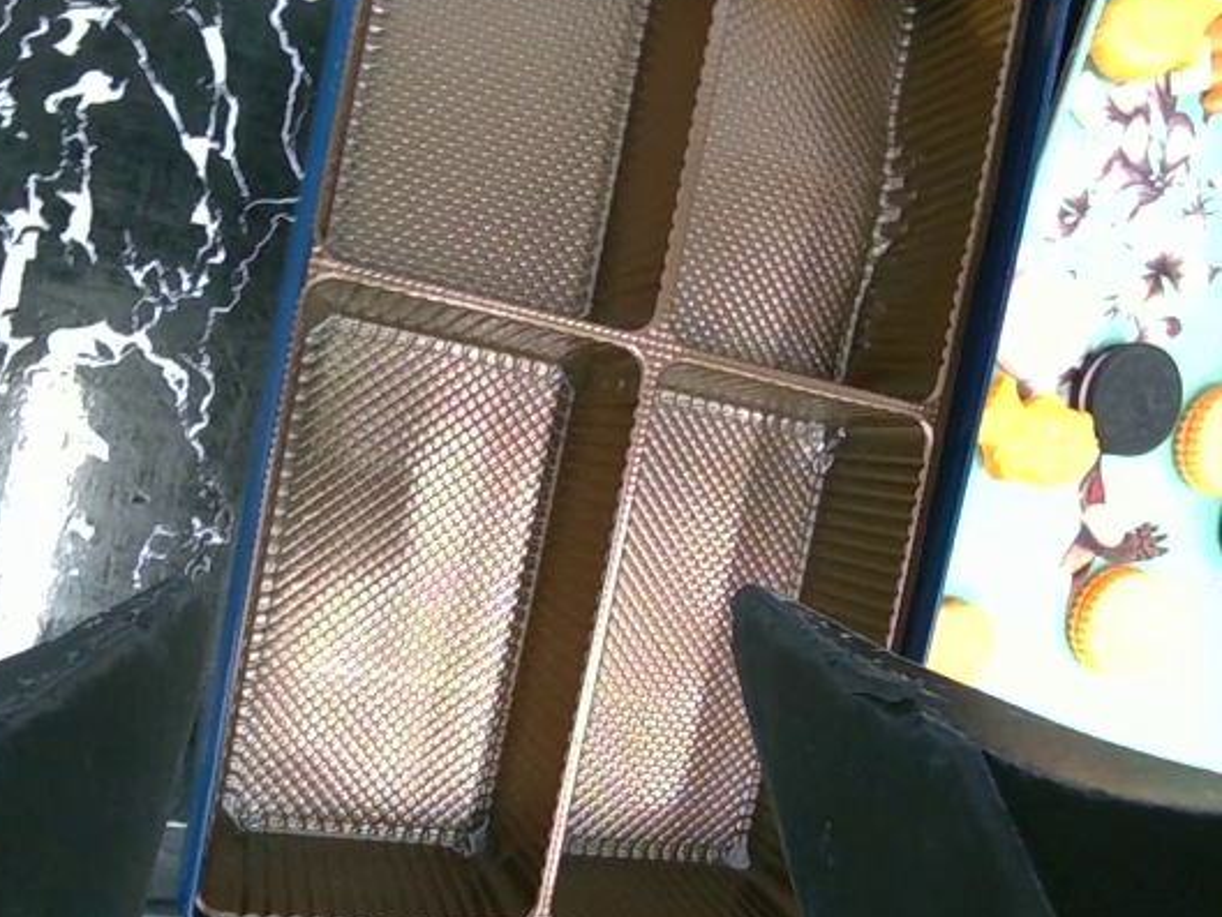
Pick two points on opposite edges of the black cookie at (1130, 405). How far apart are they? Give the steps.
Physical size ≈ 4.4 cm
Opposite edges: (1130, 345), (1130, 453)
Apparent size = 453 − 345 = 108 px
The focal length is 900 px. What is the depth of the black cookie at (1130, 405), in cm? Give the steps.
Depth = focal length × physical size / apparent size = 900 × 4.4 / 108 = 36.7 cm
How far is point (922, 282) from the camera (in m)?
0.296
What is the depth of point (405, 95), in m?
0.278
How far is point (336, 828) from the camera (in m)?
0.290
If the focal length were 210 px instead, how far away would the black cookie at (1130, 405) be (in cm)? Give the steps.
Depth = focal length × physical size / apparent size = 210 × 4.4 / 108 = 8.6 cm
